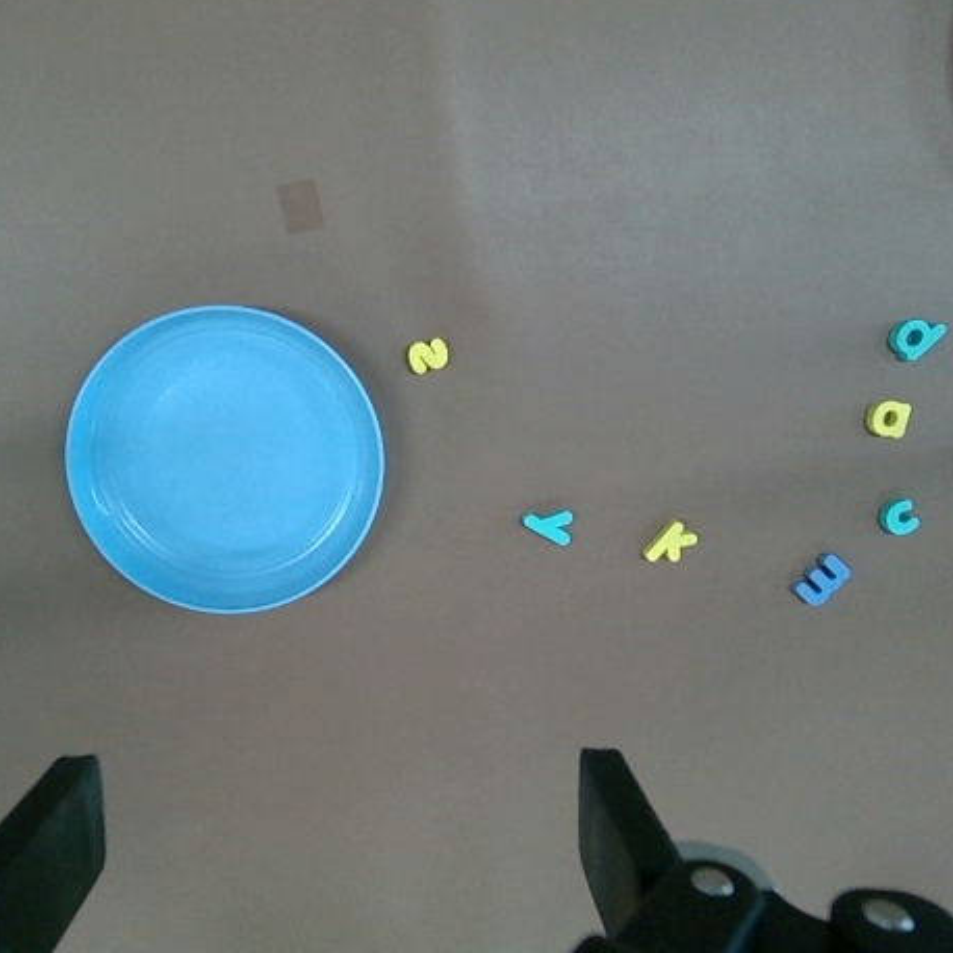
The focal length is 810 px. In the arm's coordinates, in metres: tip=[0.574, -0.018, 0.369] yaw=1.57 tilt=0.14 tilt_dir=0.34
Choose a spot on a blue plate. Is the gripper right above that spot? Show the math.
Blue plate: at (225, 444)
Spot straight below the gripper: (351, 434)
Error right in the image ≈ -0.082 m
Error up in the image ≈ -0.004 m
Image right, in the arm's axes = (cos(yaw), sin(yaw)) = (cos(1.57), sin(1.57)) = (0.001, 1.000)
Image up, in the arm's axes = (-sin(yaw), cos(yaw)) = (-1.000, 0.001)
Move = error right × image right + error up × image up = -0.082 × (0.001, 1.000) + (-0.004) × (-1.000, 0.001) = (0.004, -0.082) m
Goal = tip + move = (0.574, -0.018) + (0.004, -0.082) = (0.578, -0.100) m
Distance to move = √(0.004² + (-0.082)²) = 0.082 m
Lined up (within 0.02 m)? 0.082 ≥ 0.02, so no
